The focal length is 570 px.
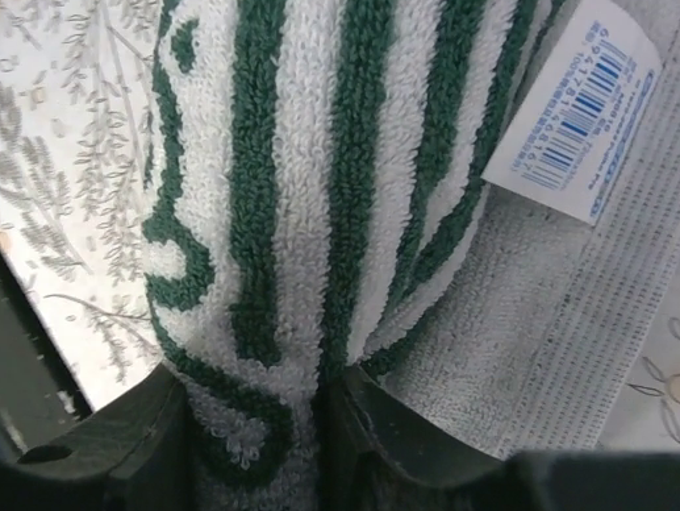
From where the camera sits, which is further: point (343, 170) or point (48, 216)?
point (48, 216)

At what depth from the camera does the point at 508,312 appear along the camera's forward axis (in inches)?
5.96

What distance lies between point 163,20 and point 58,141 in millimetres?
141

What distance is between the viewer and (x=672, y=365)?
0.483ft

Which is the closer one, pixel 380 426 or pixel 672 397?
pixel 380 426

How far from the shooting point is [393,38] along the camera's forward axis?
0.09m

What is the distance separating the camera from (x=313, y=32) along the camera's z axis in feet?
0.29

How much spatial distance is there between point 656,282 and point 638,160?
0.03 m

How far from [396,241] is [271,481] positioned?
0.163ft

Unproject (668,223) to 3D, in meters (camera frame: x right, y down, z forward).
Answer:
(0.075, -0.007, 0.143)

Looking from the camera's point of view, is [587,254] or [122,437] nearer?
[122,437]

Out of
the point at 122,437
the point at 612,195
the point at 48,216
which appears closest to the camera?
the point at 122,437

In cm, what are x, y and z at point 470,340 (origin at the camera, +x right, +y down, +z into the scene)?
(3.3, 2.2, 15.2)

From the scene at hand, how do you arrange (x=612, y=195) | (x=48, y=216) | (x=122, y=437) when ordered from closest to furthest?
1. (x=122, y=437)
2. (x=612, y=195)
3. (x=48, y=216)

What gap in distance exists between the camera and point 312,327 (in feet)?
0.33

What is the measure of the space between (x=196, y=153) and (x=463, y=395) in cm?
9.7

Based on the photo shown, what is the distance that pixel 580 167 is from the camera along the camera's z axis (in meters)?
0.13

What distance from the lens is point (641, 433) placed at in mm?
151

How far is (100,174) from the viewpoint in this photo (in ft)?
0.68

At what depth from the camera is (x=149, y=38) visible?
0.631 ft

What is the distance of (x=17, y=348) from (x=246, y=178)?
196mm

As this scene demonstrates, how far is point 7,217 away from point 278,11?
0.639 ft

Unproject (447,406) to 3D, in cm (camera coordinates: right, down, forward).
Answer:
(2.8, 4.0, 15.3)
